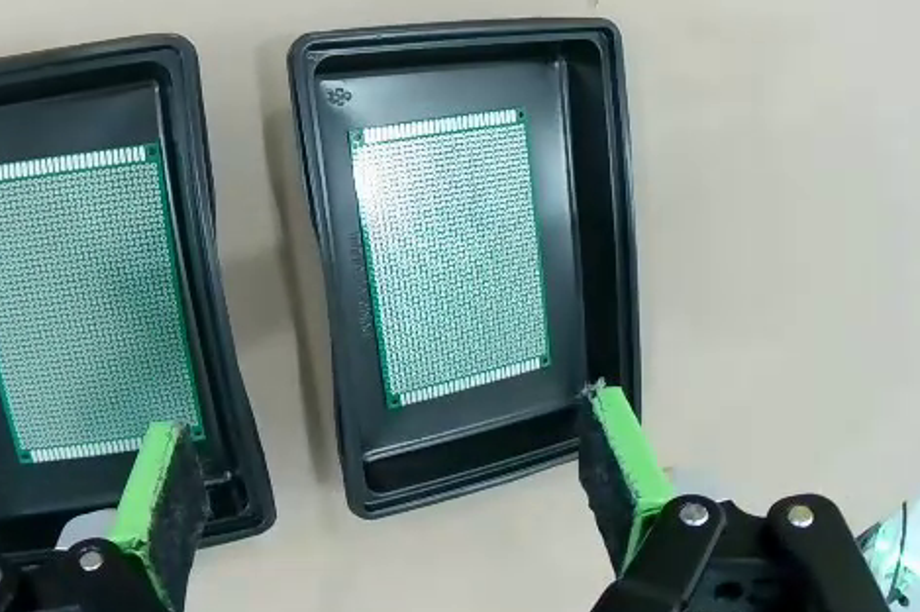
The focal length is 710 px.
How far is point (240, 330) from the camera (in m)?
0.28
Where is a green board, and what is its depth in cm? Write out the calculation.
Pixel: (448, 252)
Endpoints: (435, 120), (473, 388)
Size in the image = √((473 - 435)² + (388 - 120)²) = 271 px
Physical size ≈ 12.0 cm
Depth = focal length × physical size / size in the image = 710 × 12.0 / 271 = 31.4 cm
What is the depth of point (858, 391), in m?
0.42
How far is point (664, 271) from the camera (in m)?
0.34
